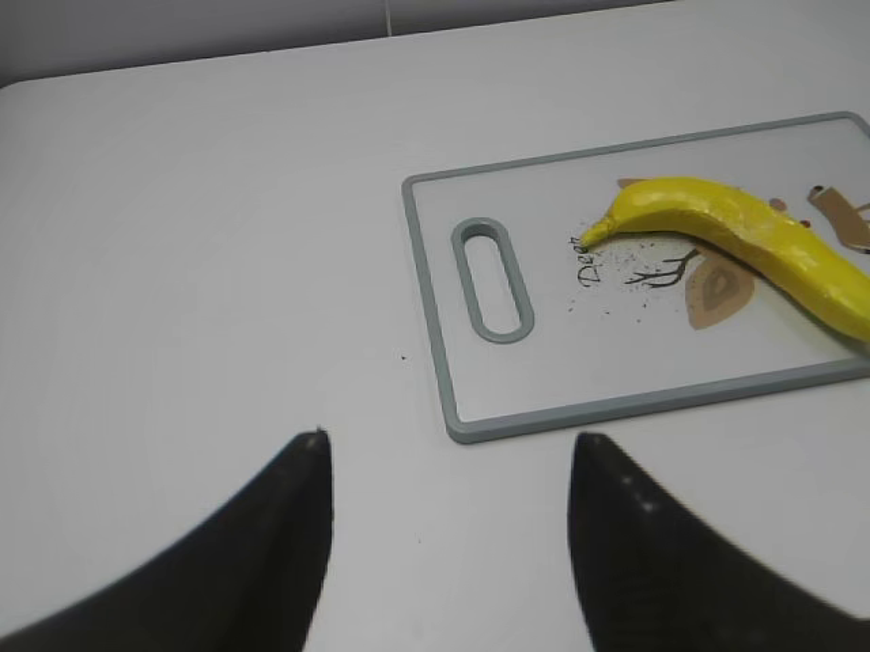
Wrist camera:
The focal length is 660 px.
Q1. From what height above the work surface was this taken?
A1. It's 340 millimeters up.

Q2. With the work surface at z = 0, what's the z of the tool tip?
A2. The tips are 226 millimeters up.

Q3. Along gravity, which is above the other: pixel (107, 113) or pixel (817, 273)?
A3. Pixel (817, 273) is higher.

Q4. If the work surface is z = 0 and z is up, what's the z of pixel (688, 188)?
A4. Its height is 38 millimeters.

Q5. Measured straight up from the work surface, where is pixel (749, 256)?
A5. Its height is 19 millimeters.

